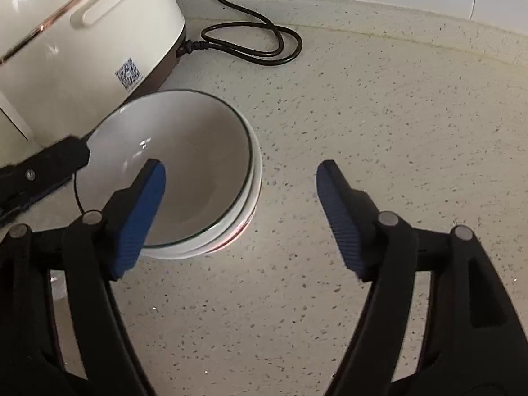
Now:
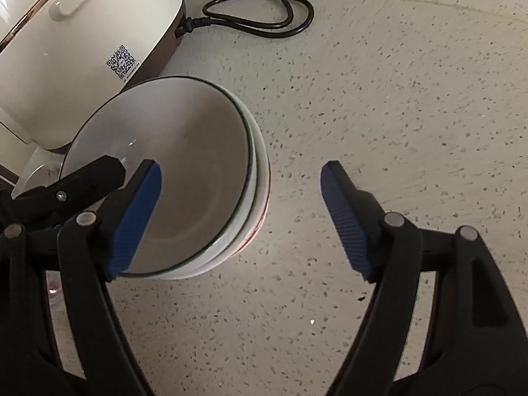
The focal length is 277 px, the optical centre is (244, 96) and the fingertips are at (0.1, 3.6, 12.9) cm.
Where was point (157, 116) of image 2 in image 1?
[164, 123]
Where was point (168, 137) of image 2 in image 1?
[173, 140]
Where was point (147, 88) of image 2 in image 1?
[158, 97]
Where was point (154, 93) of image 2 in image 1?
[164, 102]
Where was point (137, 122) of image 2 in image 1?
[145, 126]
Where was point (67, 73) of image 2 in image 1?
[78, 78]
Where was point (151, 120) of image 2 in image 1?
[158, 126]
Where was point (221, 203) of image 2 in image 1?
[216, 202]
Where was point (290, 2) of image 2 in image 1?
[281, 34]
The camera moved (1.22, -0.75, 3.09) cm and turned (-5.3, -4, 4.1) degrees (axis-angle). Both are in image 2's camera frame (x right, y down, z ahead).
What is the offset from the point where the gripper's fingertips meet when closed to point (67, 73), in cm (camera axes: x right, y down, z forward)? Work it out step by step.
Match in image 1: (78, 78)
Lens distortion: too large to triangulate
Depth by eye ≈ 19.6 cm
Right of the camera ≈ -14.7 cm
Down from the camera ≈ -1.9 cm
From the fingertips = (right, down, depth) − fingertips = (-14.7, -1.9, 19.6) − (0.1, 3.6, 12.9) = (-14.8, -5.5, 6.7) cm
Between the fingers? no
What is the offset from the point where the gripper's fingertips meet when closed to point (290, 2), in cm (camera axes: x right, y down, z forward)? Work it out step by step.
Match in image 1: (281, 34)
Lens distortion: small
Without the rotation = (281, 34) rotated by (5.3, 4, -4.1) degrees = (296, 2)
Disparity in x = 296 − 290 = 6 px, too small to triangulate
Depth by eye ≈ 30.4 cm
Right of the camera ≈ 5.3 cm
Down from the camera ≈ -10.7 cm
From the fingertips = (right, down, depth) − fingertips = (5.3, -10.7, 30.4) − (0.1, 3.6, 12.9) = (5.2, -14.3, 17.5) cm
Between the fingers? no
